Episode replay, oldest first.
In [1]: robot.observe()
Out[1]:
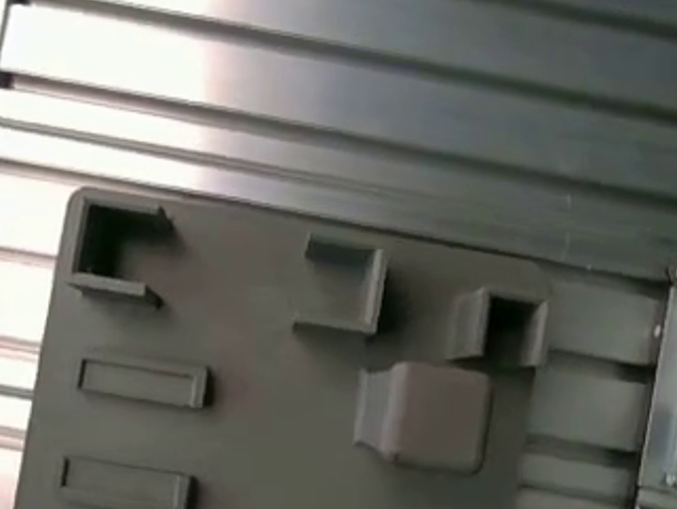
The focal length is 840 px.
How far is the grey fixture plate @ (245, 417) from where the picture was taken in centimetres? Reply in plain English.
It's 36.1 centimetres away.
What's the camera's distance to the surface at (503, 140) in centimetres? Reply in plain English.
39.8 centimetres, roughly.
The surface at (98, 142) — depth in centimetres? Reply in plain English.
It's about 38.3 centimetres away.
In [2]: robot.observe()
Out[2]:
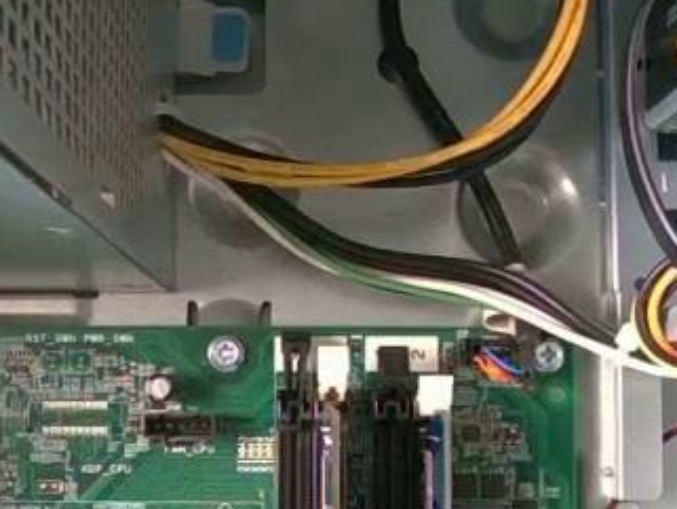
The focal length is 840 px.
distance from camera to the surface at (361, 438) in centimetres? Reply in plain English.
Depth: 17.2 centimetres.
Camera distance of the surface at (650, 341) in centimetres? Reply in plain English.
Approximately 17.1 centimetres.
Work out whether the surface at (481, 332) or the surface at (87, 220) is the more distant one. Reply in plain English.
The farther one is the surface at (481, 332).
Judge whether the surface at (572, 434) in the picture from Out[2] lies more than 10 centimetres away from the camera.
yes
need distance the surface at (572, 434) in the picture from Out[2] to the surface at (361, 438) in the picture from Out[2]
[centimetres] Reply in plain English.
Estimated: 5.0 centimetres.
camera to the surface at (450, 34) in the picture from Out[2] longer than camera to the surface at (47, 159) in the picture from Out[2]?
yes
